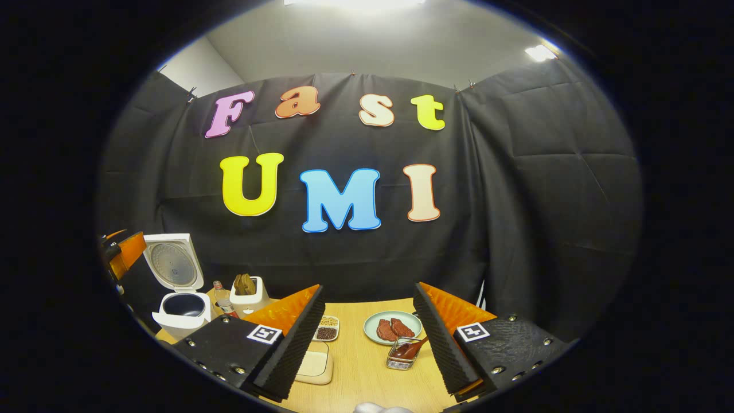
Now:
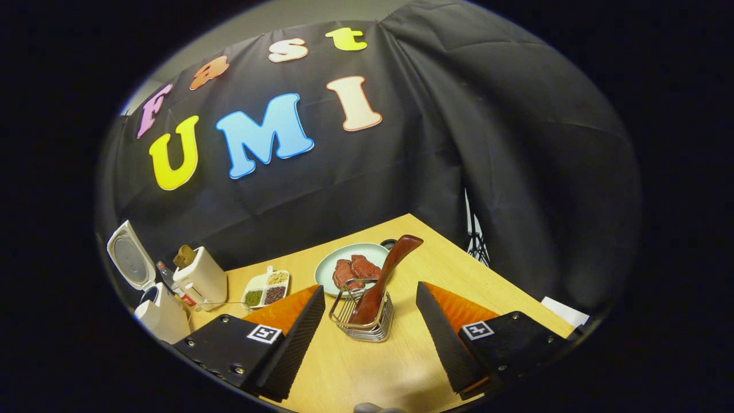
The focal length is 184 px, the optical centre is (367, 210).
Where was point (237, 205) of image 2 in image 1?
[299, 253]
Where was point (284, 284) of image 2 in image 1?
[335, 327]
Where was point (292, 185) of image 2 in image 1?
[353, 252]
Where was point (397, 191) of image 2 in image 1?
[431, 275]
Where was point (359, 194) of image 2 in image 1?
[402, 271]
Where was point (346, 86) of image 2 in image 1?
[419, 174]
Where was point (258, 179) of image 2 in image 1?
[326, 238]
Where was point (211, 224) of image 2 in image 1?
[269, 258]
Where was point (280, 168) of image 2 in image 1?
[347, 235]
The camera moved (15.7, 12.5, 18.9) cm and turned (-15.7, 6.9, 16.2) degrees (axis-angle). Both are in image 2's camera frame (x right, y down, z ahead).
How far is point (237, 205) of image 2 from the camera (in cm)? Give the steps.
Match in image 1: (299, 253)
Lens distortion: too large to triangulate
Estimated depth ≈ 60.4 cm
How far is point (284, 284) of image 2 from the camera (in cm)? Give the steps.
Match in image 1: (335, 327)
Lens distortion: too large to triangulate
Estimated depth ≈ 43.8 cm
